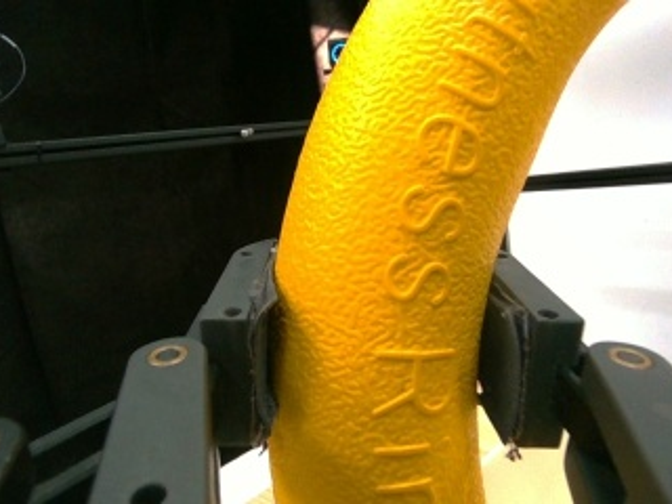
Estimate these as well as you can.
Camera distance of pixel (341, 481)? Roughly 7.8 cm.
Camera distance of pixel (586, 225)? Roughly 130.6 cm.
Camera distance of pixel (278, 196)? Roughly 122.5 cm.
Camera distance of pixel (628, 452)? Roughly 5.7 cm.
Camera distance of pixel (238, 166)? Roughly 114.0 cm.
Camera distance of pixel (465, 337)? Roughly 8.0 cm.
